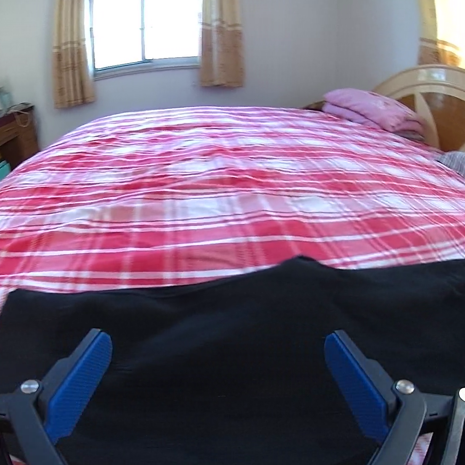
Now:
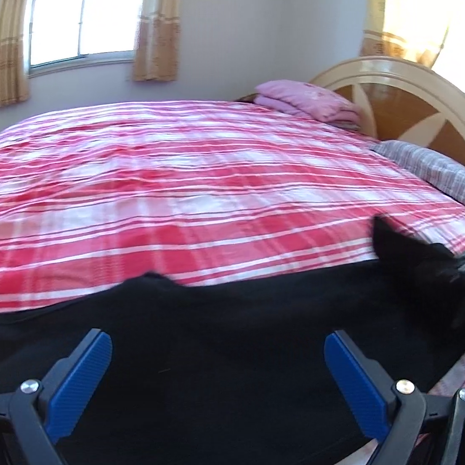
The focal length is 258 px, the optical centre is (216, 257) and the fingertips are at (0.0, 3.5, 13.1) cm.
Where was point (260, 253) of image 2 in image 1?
[372, 249]
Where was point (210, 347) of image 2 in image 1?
[358, 320]
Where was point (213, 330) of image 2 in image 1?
[358, 306]
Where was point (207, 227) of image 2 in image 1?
[325, 224]
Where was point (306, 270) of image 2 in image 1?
[410, 264]
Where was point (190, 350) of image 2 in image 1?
[345, 322]
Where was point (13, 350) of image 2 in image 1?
[172, 324]
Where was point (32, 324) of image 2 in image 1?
[192, 299]
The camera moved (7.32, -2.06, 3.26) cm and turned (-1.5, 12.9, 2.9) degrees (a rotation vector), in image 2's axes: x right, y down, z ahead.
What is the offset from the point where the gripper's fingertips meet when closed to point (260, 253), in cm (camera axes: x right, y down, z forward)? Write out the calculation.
Same point in image 1: (372, 249)
Lens distortion: too large to triangulate
Estimated depth ≈ 25.8 cm
Right of the camera = (x - centre x) × depth / focal length = (260 - 216) × 25.8 / 258 = 4.4 cm
Down from the camera = (y - centre y) × depth / focal length = (253 - 257) × 25.8 / 258 = -0.4 cm
Offset = (right, down, depth) - fingertips = (4.4, -0.4, 25.8) - (0.0, 3.5, 13.1) = (4.4, -3.9, 12.7) cm
Between the fingers? no
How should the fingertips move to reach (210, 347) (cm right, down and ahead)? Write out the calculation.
Same point in image 1: (358, 320)
Lens distortion: too large to triangulate
Estimated depth ≈ 16.1 cm
Right of the camera ≈ -0.4 cm
Down from the camera ≈ 5.9 cm
Offset = (right, down, depth) - fingertips = (-0.4, 5.9, 16.1) - (0.0, 3.5, 13.1) = (-0.4, 2.4, 3.0) cm
Between the fingers? no
